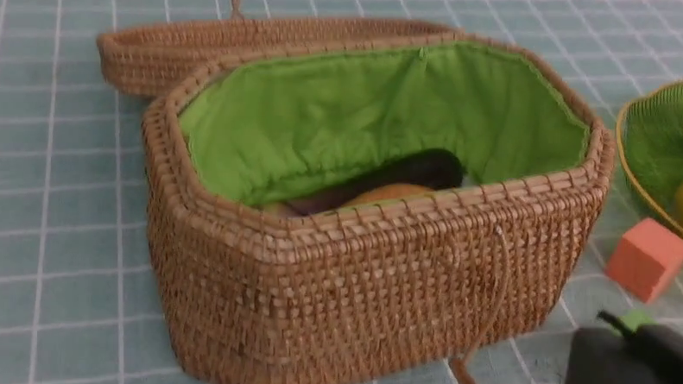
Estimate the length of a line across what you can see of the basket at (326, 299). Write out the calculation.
Physical span ≈ 20.9 cm
Edges: (373, 40), (390, 373)
Span in the image = sqrt((390 - 373)^2 + (373 - 40)^2) = 333 px
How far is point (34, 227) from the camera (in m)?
0.529
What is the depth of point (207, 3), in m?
0.777
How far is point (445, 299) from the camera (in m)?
0.433
